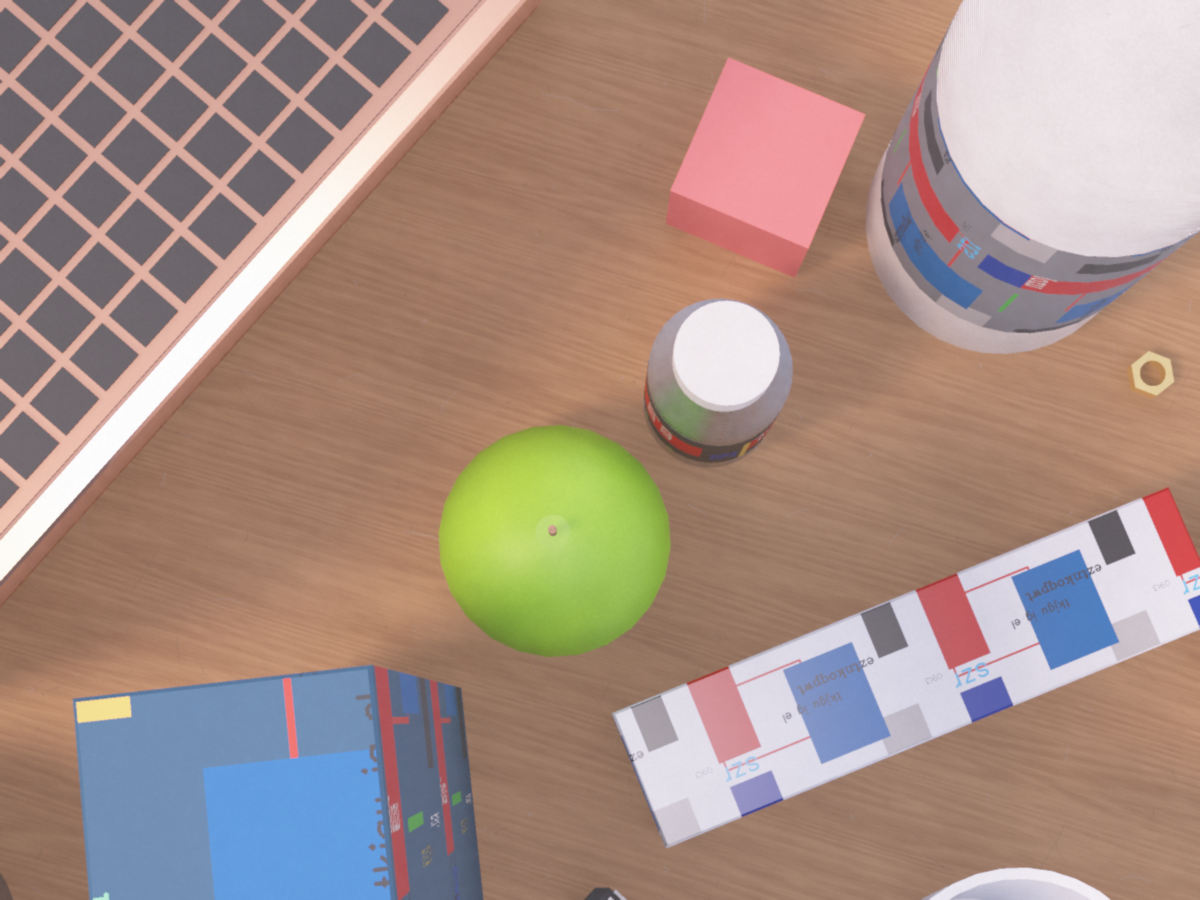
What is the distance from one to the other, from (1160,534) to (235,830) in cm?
36.3

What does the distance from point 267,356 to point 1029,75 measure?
0.315 metres

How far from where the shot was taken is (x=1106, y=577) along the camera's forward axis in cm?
69.1

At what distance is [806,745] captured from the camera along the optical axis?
2.246 feet

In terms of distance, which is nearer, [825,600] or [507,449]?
[507,449]

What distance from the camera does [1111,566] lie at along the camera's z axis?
2.268 ft

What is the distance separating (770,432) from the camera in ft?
2.409

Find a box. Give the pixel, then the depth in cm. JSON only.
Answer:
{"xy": [914, 667], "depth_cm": 68.7}

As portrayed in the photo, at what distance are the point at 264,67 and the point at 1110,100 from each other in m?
0.334

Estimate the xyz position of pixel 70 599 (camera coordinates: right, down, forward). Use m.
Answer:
(-0.172, 0.049, 0.727)

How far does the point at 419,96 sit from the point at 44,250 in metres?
0.234

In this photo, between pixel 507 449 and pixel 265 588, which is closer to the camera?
pixel 507 449

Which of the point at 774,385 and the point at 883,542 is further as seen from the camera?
the point at 883,542

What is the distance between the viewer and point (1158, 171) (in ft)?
1.652

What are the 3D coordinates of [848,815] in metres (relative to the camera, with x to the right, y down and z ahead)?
(0.080, 0.117, 0.720)

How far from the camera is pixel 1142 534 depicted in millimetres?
693

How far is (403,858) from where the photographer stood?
0.452 m

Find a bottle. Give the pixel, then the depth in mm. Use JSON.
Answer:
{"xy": [716, 382], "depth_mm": 636}

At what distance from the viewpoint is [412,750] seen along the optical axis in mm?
504
